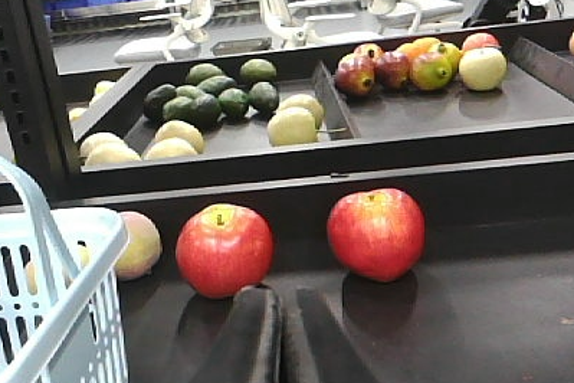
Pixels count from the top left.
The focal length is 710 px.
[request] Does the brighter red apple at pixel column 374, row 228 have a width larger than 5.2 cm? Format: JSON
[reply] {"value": true}
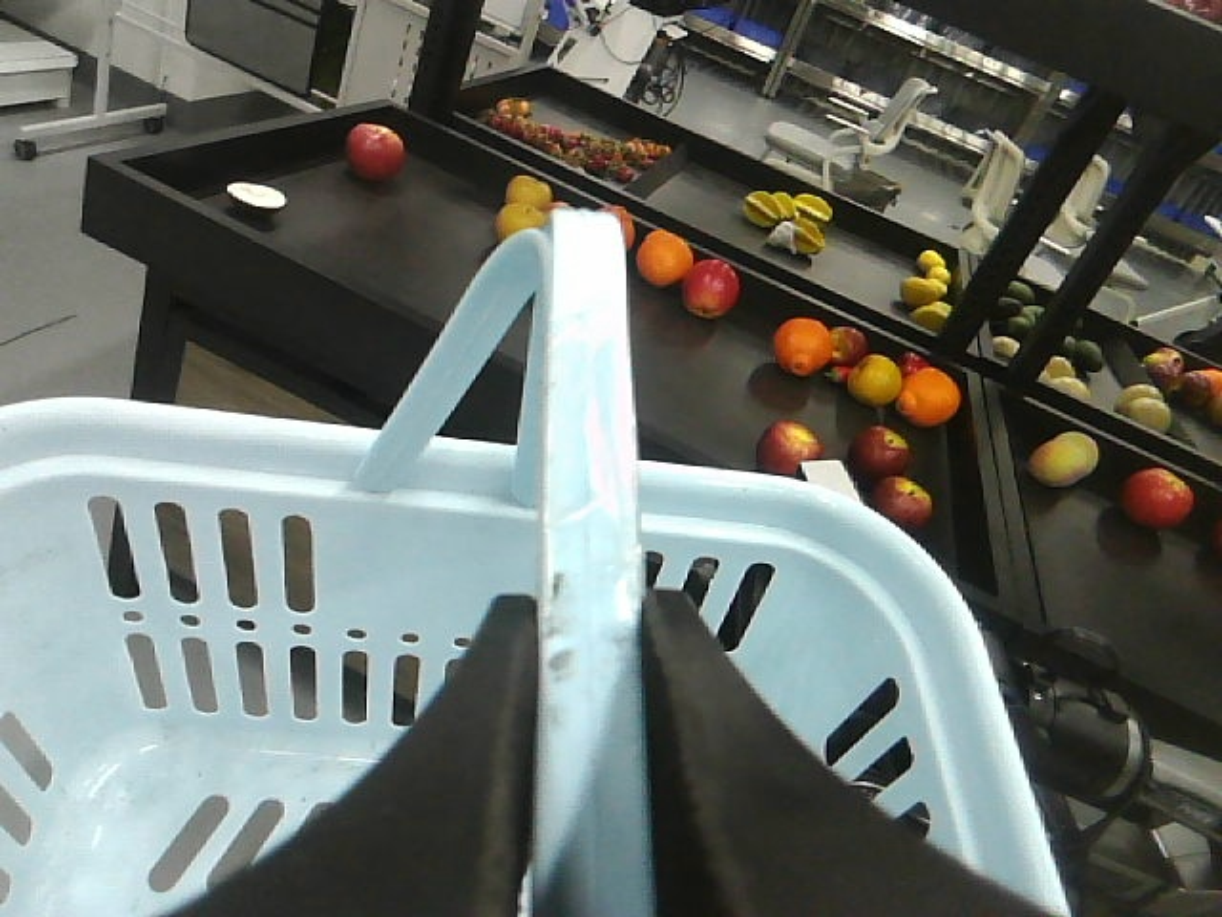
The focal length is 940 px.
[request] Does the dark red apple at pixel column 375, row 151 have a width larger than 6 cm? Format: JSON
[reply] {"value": true}
